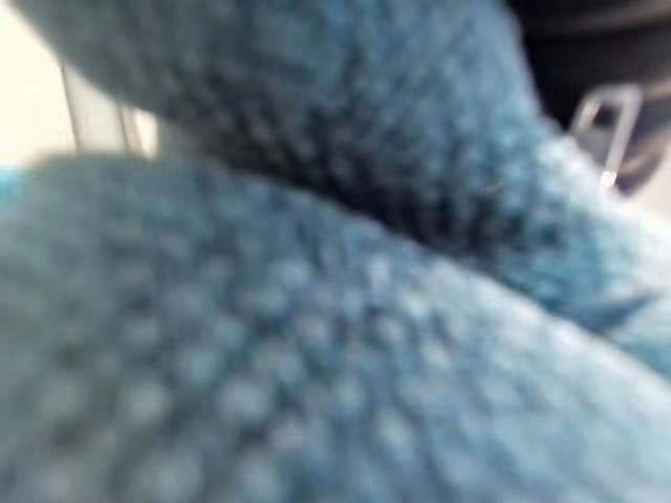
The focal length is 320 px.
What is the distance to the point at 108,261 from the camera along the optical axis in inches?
2.28

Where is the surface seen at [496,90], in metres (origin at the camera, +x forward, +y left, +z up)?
(0.063, -0.030, 0.034)

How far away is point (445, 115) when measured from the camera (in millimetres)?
60

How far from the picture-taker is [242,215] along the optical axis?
6.5cm

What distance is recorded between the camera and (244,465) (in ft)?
0.198

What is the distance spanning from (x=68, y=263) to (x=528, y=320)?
0.286 feet

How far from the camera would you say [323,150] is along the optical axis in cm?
6.2

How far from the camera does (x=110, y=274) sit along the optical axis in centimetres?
5.7

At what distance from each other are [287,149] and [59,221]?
0.046 metres

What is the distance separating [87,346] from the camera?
50 millimetres

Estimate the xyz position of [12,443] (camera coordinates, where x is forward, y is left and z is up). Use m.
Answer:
(0.055, 0.059, -0.033)

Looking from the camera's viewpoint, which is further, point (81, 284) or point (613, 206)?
point (613, 206)

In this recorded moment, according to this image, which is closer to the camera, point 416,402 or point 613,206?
point 416,402

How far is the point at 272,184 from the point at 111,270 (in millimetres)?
34

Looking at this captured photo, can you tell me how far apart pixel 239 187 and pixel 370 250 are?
0.031 m

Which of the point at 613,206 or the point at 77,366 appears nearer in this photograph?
the point at 77,366

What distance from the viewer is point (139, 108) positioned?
6.4 cm

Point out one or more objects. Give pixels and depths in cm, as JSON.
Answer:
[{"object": "blue cushion", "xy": [315, 335], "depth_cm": 5.5}]
